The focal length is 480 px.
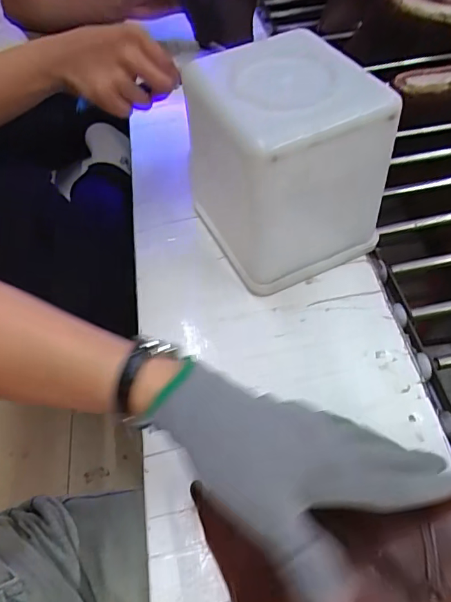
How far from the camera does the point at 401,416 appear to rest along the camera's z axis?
378 millimetres

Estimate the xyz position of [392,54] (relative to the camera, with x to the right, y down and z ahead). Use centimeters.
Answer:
(28.6, -42.2, 81.4)

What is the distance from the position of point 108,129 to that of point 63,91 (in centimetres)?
40.5

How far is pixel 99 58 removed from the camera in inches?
17.29

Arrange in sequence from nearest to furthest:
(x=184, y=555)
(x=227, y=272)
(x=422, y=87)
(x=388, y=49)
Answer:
(x=184, y=555) < (x=227, y=272) < (x=422, y=87) < (x=388, y=49)

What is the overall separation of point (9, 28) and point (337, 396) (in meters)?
0.746

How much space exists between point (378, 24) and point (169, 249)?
0.543 meters

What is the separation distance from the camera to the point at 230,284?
0.468 metres

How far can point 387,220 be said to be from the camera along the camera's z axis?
1.830 ft

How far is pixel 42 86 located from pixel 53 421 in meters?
1.032

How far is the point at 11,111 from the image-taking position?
1.585ft

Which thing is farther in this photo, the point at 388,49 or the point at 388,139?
the point at 388,49

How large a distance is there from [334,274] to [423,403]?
147mm

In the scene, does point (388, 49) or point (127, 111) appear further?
point (388, 49)

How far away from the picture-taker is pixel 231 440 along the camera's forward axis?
0.835 ft

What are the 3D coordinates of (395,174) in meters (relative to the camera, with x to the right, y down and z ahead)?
(0.218, -0.162, 0.610)

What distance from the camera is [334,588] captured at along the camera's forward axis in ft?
0.669

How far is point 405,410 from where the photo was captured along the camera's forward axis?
37.9 cm

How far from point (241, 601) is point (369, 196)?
33.0 cm

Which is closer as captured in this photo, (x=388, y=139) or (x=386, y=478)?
(x=386, y=478)

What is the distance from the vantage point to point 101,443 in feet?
4.017

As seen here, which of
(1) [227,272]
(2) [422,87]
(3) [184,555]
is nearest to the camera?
(3) [184,555]

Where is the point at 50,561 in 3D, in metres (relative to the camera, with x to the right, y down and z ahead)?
(-0.142, 0.212, 0.386)
